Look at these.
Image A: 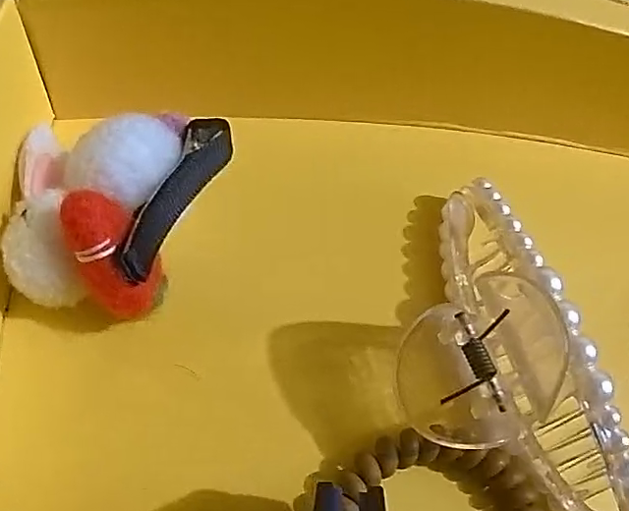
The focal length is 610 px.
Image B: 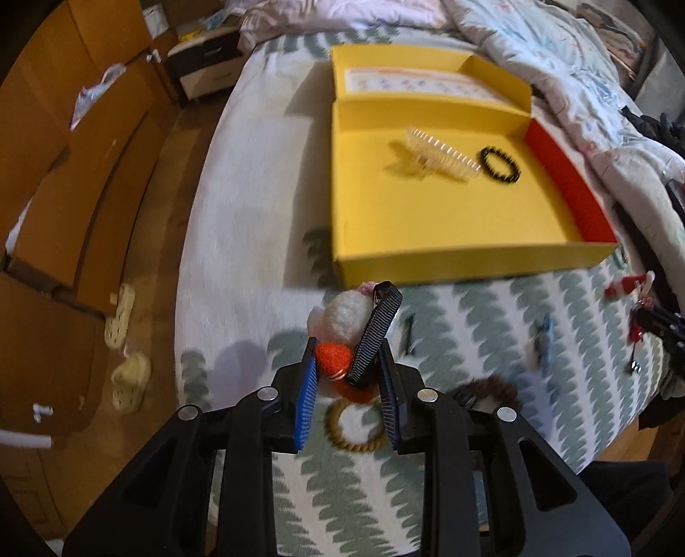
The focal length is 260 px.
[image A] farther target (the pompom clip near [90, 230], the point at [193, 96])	point at [193, 96]
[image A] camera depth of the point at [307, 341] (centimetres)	15.7
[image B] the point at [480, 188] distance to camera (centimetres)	28.0
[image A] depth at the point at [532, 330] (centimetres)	12.6
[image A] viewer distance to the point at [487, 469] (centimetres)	14.0
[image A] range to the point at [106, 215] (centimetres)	13.2
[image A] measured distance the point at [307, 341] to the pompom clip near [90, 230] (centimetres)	6.2
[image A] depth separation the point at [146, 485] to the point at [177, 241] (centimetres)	3.3
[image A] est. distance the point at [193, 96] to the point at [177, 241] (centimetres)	4.9
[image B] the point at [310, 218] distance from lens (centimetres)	27.6
